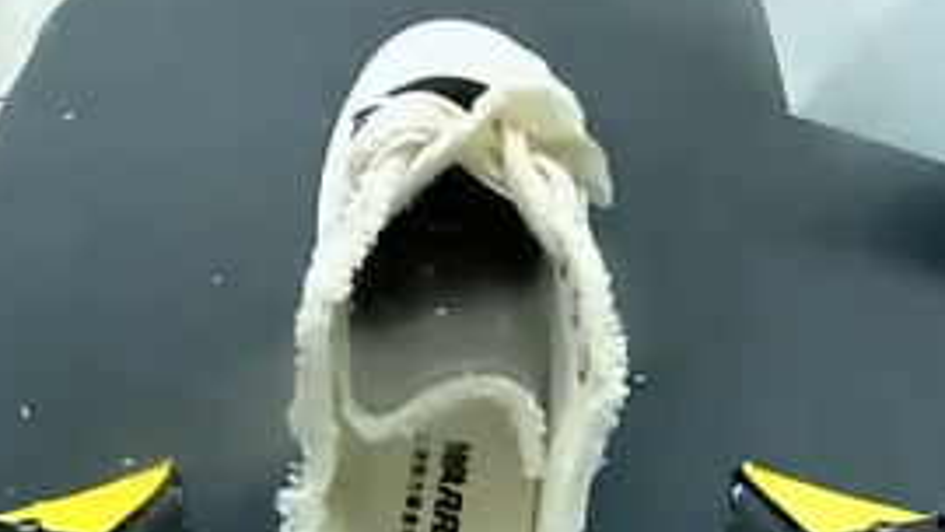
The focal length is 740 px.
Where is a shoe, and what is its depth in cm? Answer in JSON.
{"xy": [456, 397], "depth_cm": 17.5}
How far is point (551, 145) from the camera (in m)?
0.218
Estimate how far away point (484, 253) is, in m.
0.209
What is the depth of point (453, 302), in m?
0.196
